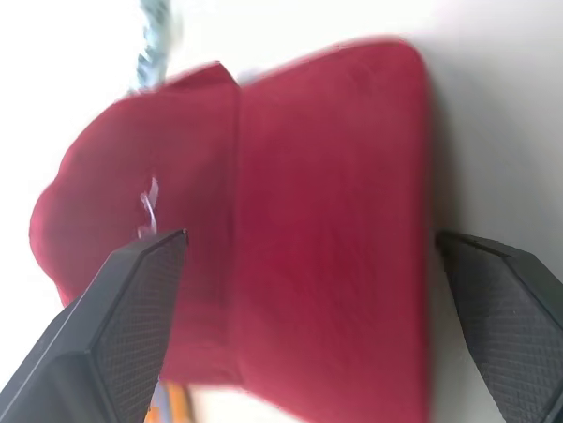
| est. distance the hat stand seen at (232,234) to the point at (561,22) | can't see any hat stand |
